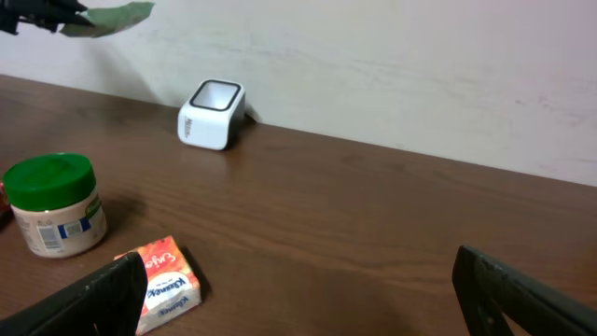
Suppose I rotate this shot 90° clockwise to make it portrait. Will the jar sit lower or higher in the frame than the crinkly orange-and-white packet at pixel (173,297)?
a. higher
b. lower
a.
To bring the crinkly orange-and-white packet at pixel (173,297) into the middle of the view after focusing on the jar, should I tell the operator to pan left or right?
a. left
b. right
b.
